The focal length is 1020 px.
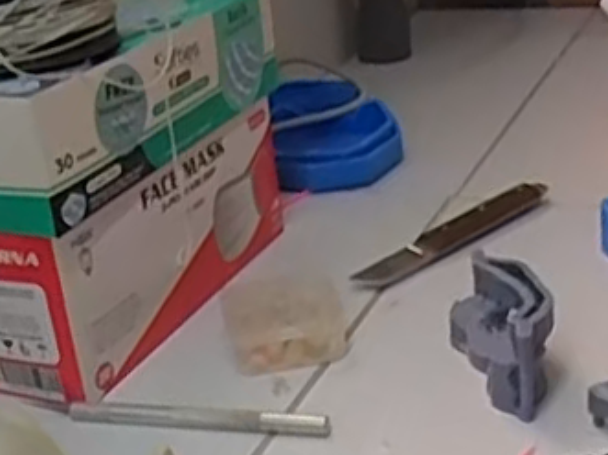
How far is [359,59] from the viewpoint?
91.4 cm

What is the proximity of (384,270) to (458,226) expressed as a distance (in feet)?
0.19

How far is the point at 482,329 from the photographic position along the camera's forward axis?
0.46 m

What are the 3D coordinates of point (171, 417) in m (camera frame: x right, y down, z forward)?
(-0.056, 0.081, 0.434)

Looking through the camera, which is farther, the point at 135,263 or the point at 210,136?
the point at 210,136

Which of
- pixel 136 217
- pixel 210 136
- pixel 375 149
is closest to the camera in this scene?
pixel 136 217

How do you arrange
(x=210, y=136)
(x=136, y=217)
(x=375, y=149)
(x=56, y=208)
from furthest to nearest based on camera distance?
(x=375, y=149) > (x=210, y=136) > (x=136, y=217) > (x=56, y=208)

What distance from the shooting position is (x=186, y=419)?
1.417 ft

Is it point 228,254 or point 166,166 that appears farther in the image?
point 228,254

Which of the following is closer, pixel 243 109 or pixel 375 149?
pixel 243 109

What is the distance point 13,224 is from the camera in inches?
16.38

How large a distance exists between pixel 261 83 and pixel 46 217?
182mm

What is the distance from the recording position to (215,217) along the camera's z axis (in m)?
0.53

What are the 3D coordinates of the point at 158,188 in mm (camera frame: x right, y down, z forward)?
(-68, -18, 478)

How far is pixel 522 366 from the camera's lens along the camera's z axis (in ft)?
1.34

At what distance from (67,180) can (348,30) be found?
52.3 cm

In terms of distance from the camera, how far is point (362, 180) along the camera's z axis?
0.65 metres

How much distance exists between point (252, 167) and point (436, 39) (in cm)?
43.1

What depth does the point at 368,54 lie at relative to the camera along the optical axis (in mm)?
912

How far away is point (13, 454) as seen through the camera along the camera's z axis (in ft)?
1.27

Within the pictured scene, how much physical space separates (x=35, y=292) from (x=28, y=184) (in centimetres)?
5.4

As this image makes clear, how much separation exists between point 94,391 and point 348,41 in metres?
0.53

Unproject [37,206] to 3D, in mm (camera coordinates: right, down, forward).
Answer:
(-106, -8, 406)
